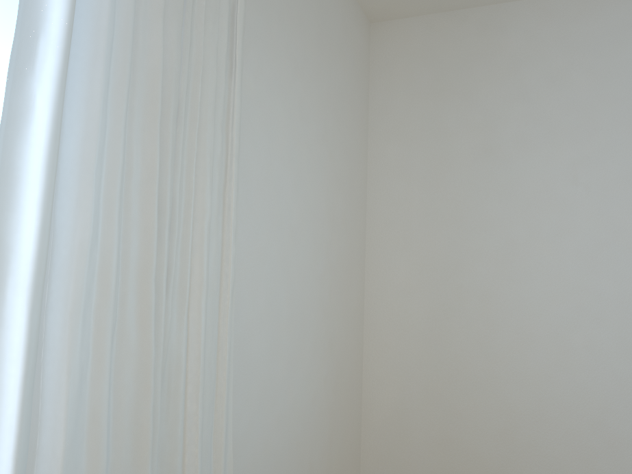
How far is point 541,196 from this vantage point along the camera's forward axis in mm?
2684

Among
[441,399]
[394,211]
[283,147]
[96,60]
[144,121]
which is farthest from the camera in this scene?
[394,211]

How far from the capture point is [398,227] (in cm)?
290

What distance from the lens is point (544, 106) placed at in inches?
107

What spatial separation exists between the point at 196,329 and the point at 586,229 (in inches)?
74.1

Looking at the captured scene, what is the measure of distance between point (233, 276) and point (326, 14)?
1395mm

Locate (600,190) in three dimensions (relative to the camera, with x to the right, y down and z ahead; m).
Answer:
(1.21, -0.20, 2.60)

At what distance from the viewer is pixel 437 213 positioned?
2843 millimetres

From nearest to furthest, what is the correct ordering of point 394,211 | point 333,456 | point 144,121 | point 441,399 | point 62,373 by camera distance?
point 62,373 < point 144,121 < point 333,456 < point 441,399 < point 394,211

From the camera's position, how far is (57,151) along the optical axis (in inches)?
40.0

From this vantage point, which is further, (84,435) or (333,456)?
(333,456)

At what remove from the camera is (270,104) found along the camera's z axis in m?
1.98

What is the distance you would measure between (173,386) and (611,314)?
1933 mm

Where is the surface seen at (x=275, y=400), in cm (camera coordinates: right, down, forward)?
(-13, 53, 200)

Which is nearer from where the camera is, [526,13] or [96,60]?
[96,60]

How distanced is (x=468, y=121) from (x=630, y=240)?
86 centimetres

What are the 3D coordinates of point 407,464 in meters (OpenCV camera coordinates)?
(0.41, 1.00, 2.75)

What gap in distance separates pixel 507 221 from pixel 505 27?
0.93 metres

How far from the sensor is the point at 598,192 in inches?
102

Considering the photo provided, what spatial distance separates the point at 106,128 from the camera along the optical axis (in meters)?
1.12

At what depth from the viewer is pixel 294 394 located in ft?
7.01

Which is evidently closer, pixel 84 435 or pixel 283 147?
pixel 84 435

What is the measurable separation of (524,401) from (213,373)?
5.29ft
